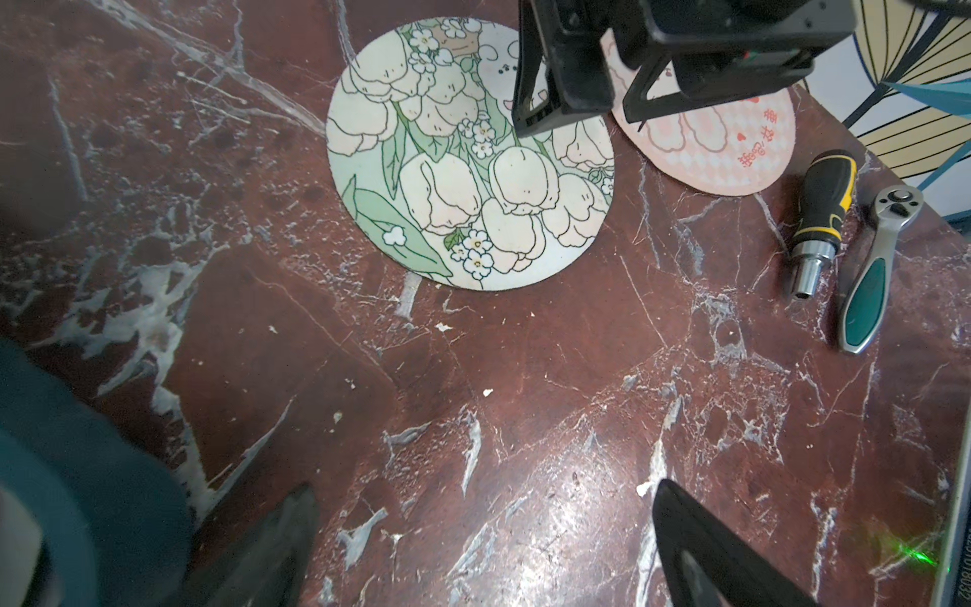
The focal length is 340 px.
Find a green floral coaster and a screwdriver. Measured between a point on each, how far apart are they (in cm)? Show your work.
Green floral coaster: at (483, 207), depth ≈ 20.4 cm
Screwdriver: at (827, 184), depth ≈ 24.4 cm
Gap in the image plane ≈ 24.9 cm
Depth gap = 24.4 − 20.4 = 4.0 cm
Distance = √(gap in the image plane² + depth gap²) = √(24.9² + 4.0²) = 25.2 cm
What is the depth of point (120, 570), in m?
0.088
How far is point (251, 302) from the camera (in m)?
0.167
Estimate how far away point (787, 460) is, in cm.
21.3
